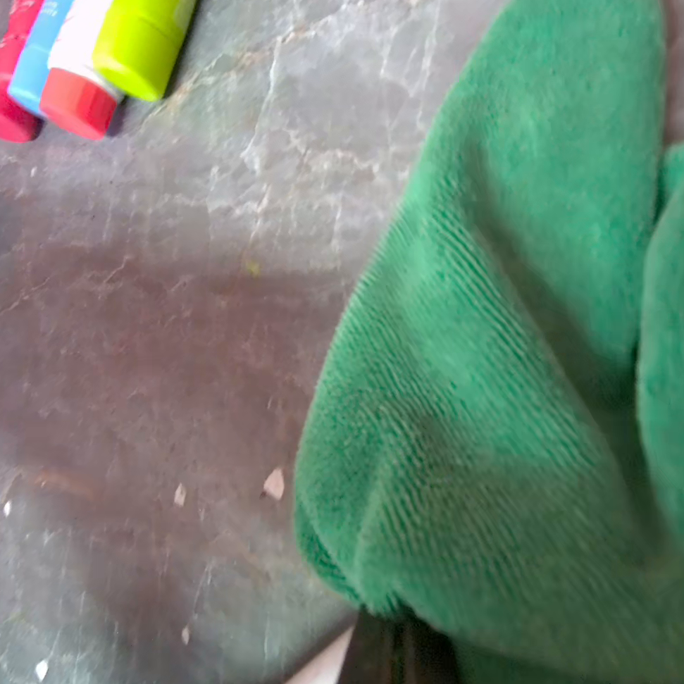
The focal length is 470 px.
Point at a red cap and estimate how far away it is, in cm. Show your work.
Pixel: (77, 102)
Opposite edges: (67, 129), (87, 79)
Apparent span = √((87 - 67)² + (129 - 79)²) = 54 px
Actual span ≈ 2.5 cm
Depth = focal length × actual span / apparent span = 470 × 2.5 / 54 = 21.8 cm
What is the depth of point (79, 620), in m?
0.199
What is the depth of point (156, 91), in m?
0.212
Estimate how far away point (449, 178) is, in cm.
11.0
